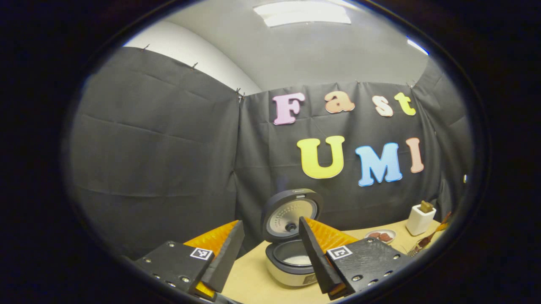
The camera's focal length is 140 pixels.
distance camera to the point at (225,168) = 110 centimeters
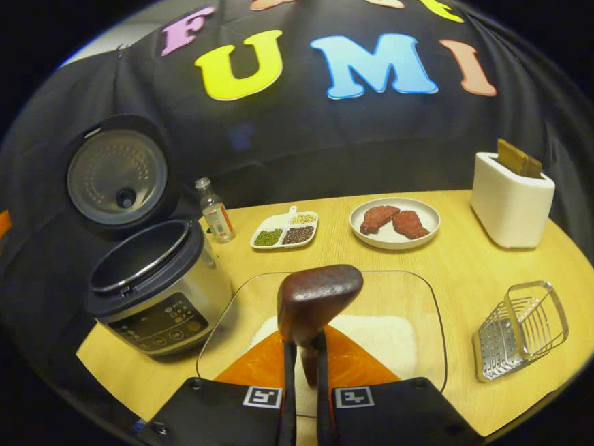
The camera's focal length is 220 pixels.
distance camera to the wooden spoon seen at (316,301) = 7 centimeters
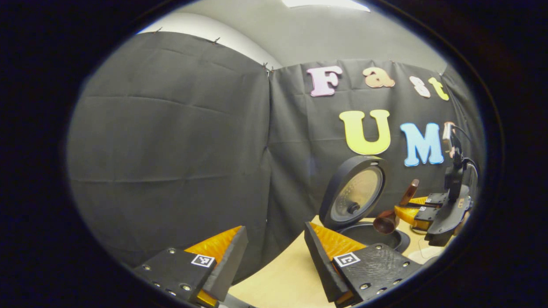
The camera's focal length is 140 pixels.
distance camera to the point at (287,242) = 99 centimeters
